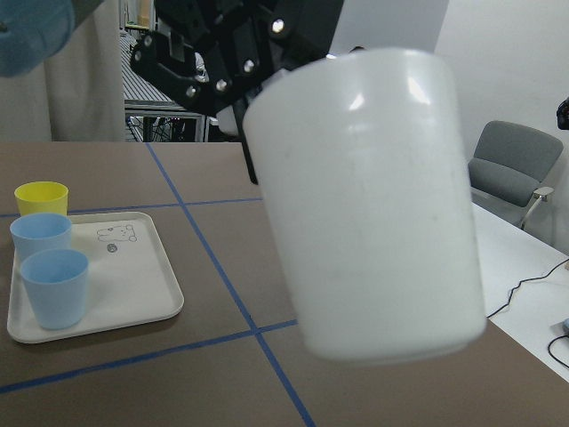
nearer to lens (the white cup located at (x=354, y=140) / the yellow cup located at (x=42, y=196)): white cup
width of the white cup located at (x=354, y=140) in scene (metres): 0.10
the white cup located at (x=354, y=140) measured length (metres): 0.14
